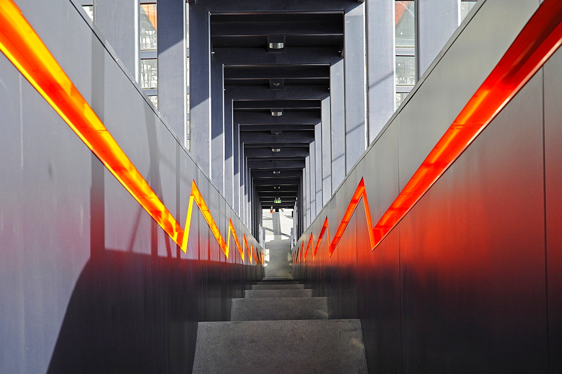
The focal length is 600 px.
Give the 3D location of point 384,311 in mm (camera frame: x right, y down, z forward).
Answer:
(569, 685, 3309)

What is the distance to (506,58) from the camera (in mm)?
1629

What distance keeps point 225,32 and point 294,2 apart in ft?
5.25

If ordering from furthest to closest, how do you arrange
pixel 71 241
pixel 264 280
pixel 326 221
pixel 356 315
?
1. pixel 264 280
2. pixel 326 221
3. pixel 356 315
4. pixel 71 241

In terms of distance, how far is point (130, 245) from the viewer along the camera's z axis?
237 cm

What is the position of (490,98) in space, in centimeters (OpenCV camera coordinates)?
(62, -26, 176)

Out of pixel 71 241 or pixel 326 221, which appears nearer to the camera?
pixel 71 241

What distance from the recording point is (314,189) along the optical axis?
53.5 ft

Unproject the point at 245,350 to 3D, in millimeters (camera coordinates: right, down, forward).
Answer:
(-215, 984, 3607)

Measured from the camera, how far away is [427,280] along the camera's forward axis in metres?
2.45

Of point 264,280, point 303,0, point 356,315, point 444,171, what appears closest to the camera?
point 444,171

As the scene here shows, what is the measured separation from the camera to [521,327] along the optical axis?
1.56 m

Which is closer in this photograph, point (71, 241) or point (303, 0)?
point (71, 241)

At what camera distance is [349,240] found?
4852 mm

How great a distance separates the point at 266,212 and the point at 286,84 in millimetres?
33006

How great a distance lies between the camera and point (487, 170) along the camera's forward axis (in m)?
1.81

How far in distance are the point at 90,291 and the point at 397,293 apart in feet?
5.33

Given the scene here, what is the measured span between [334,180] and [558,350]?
870 centimetres

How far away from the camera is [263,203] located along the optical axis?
134 ft

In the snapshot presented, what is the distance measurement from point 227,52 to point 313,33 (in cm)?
193

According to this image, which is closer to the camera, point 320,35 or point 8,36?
point 8,36

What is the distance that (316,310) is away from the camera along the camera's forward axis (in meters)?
6.19

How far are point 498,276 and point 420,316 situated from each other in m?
0.89
